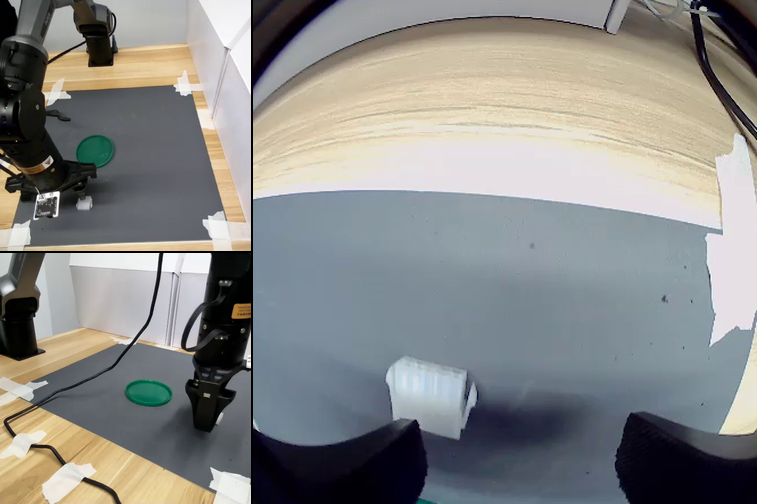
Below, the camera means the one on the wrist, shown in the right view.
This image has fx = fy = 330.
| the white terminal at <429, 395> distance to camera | 89 millimetres. |
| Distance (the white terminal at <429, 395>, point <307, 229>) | 83 millimetres. |
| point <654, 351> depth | 96 millimetres. |
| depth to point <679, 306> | 96 millimetres. |
